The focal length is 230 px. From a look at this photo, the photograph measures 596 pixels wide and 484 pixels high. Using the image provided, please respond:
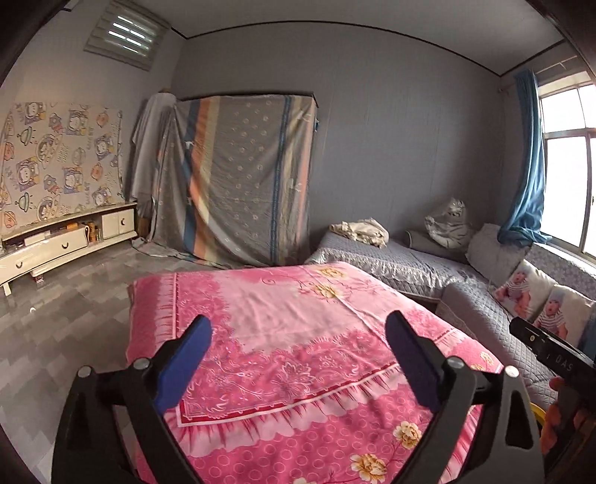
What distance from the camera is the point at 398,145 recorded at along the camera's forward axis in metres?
2.034

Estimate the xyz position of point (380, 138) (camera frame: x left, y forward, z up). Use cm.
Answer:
(-84.4, 205.3, 118.6)

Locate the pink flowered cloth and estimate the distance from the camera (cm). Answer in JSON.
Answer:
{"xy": [298, 317], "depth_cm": 51.6}

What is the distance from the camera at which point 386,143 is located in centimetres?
205.2

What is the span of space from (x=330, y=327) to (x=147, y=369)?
1.522 ft

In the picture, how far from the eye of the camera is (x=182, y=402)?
0.787 ft

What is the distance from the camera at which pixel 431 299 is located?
4.471ft

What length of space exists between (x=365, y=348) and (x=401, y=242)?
6.435 ft

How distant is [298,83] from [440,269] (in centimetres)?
231.4

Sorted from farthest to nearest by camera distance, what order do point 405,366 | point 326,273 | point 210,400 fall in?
point 326,273, point 210,400, point 405,366

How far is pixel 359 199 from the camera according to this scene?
2.262 meters

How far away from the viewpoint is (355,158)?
2160mm

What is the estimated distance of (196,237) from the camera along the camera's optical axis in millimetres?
2117

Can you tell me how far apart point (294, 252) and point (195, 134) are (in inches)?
59.60

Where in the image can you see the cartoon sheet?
(56, 160)

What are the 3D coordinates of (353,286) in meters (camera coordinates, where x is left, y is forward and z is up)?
(-0.176, 0.713, -0.106)

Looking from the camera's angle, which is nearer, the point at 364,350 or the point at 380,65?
the point at 364,350

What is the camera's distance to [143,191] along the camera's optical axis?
2.146 metres

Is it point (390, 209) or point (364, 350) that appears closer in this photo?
point (364, 350)
